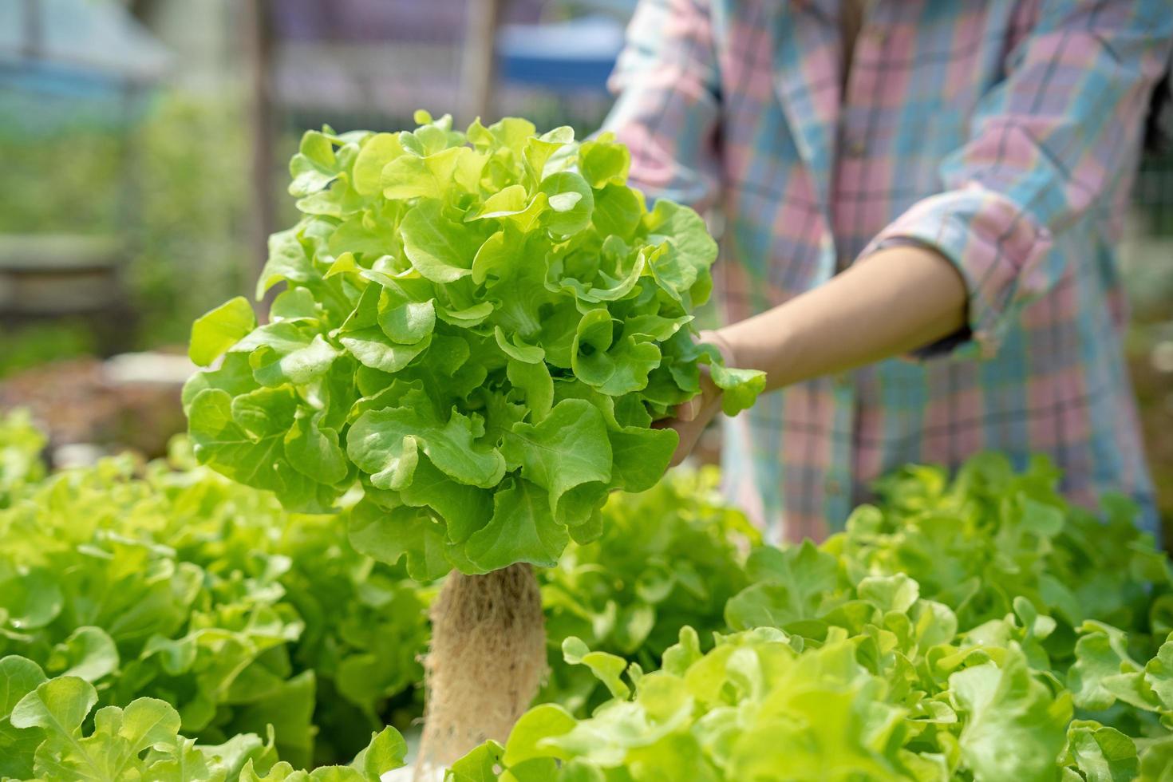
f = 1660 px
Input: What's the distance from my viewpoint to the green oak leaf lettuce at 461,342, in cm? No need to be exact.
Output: 77
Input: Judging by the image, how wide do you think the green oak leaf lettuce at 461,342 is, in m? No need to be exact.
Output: 0.25
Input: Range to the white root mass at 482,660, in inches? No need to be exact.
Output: 34
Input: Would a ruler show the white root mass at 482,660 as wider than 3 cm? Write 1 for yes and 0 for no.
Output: 1
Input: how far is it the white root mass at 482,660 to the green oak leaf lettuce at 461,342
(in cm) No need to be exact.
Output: 19
